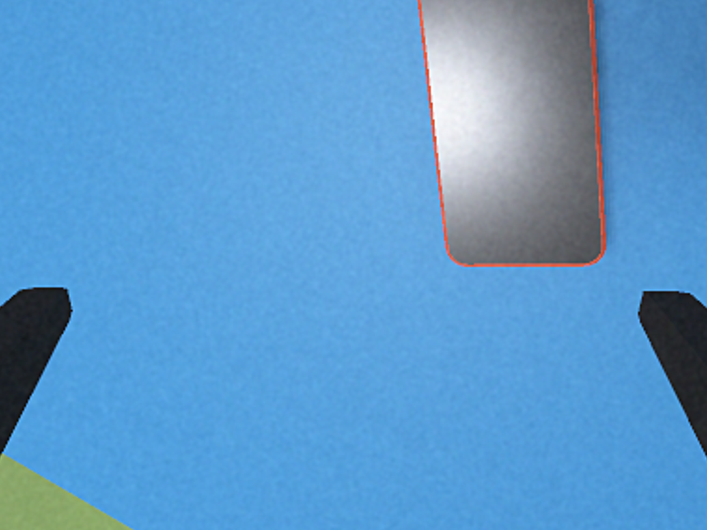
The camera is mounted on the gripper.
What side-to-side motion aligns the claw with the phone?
68 mm to the right
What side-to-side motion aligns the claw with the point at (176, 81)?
95 mm to the left
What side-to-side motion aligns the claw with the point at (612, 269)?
117 mm to the right
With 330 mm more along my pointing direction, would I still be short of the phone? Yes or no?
no
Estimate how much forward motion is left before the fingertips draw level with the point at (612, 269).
168 mm
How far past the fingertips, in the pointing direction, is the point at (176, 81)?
250 mm
